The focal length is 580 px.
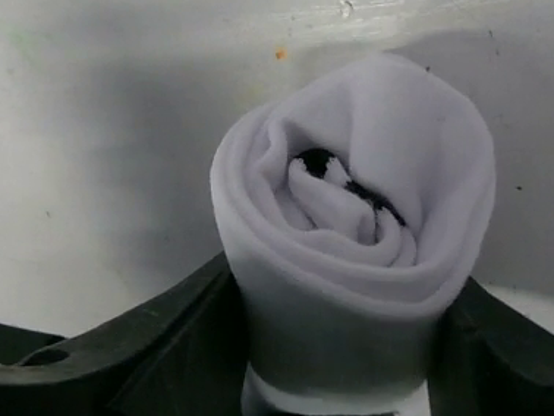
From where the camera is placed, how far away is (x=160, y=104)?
0.548 ft

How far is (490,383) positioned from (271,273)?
0.048 m

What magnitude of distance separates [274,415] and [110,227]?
9.9 centimetres

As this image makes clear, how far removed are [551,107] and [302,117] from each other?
52 millimetres

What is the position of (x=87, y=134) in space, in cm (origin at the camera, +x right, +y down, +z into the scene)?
(-5.9, -2.3, 19.0)

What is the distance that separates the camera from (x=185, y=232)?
191mm

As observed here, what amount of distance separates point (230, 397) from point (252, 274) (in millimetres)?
28

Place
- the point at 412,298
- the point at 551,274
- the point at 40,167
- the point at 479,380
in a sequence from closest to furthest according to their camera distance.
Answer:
the point at 479,380
the point at 412,298
the point at 551,274
the point at 40,167

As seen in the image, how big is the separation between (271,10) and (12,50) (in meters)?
0.096

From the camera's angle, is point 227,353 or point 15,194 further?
point 15,194

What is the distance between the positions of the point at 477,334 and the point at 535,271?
60 millimetres

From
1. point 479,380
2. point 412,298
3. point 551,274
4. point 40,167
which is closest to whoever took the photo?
point 479,380

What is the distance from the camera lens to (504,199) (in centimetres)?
12.8

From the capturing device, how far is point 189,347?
93 millimetres

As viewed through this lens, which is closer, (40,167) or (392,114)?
(392,114)

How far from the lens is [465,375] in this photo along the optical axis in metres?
0.079

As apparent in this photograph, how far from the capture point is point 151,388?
7.8cm

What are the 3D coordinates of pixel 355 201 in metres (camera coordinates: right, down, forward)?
(0.016, -0.001, 0.114)

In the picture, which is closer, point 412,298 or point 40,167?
point 412,298

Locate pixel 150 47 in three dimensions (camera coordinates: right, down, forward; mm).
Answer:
(-33, -43, 158)

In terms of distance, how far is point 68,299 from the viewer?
25.2cm

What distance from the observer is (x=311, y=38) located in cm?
13.2

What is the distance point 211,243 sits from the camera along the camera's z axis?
18.8cm
